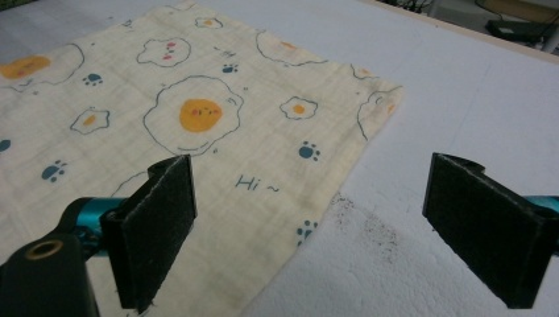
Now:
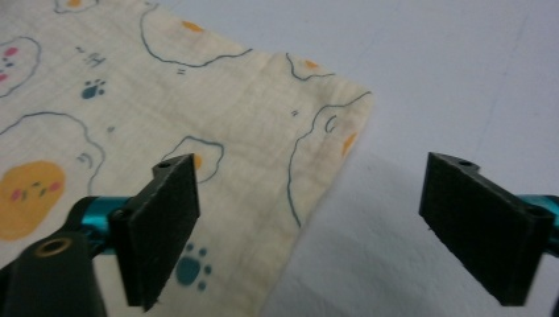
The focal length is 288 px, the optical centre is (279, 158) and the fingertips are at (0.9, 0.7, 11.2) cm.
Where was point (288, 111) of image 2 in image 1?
[353, 92]
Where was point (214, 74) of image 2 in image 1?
[306, 70]
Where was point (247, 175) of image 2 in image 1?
[333, 117]
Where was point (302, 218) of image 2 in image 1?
[368, 137]
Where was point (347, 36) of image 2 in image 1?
[385, 59]
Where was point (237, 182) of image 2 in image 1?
[328, 120]
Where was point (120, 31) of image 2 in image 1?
[242, 41]
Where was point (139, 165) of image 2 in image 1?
[266, 107]
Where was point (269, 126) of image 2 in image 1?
[344, 97]
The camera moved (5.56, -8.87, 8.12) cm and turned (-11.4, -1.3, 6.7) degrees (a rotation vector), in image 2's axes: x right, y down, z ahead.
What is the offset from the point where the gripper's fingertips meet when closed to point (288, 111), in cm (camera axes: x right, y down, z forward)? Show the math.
In image 1: (353, 92)
Lens distortion: small
With the camera's turn undone = (353, 92) rotated by (11.4, 1.3, -6.7) degrees = (353, 18)
Disparity in y = 18 - 111 = -93 px
Pixels from centre = 18 - 158 = -140 px
Depth = (focal length · move down - pixels from centre · move ahead) / disparity = (288 · (-8.87) - (-140) · 8.12) / (-93) = (-2554.56 - (-1136.8)) / (-93) = -1417.76 / (-93) = 15.2 cm
Right of the camera = (x - centre x) · depth / focal length = (288 - 279) · 15.2 / 288 = 0.5 cm
Down from the camera = (y - centre y) · depth / focal length = (111 - 158) · 15.2 / 288 = -2.5 cm
Offset = (right, down, depth) - fingertips = (0.5, -2.5, 15.2) - (0.9, 0.7, 11.2) = (-0.4, -3.2, 4.0) cm
Would closing now pinch that exact spot? no
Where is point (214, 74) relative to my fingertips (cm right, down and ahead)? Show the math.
In image 1: (306, 70)
Lens distortion: small
With the camera's turn undone = (306, 70) rotated by (11.4, 1.3, -6.7) degrees = (300, -1)
Disparity in x = 300 - 214 = 86 px
Pixels from centre = 300 - 279 = 21 px
Depth = (focal length · move right - pixels from centre · move ahead) / disparity = (288 · 5.56 - 21 · 8.12) / 86 = (1601.28 - 170.52) / 86 = 1430.76 / 86 = 16.6 cm
Right of the camera = (x - centre x) · depth / focal length = (214 - 279) · 16.6 / 288 = -3.7 cm
Down from the camera = (y - centre y) · depth / focal length = (74 - 158) · 16.6 / 288 = -4.8 cm
Offset = (right, down, depth) - fingertips = (-3.7, -4.8, 16.6) - (0.9, 0.7, 11.2) = (-4.6, -5.5, 5.4) cm
Would closing now pinch that exact spot? no
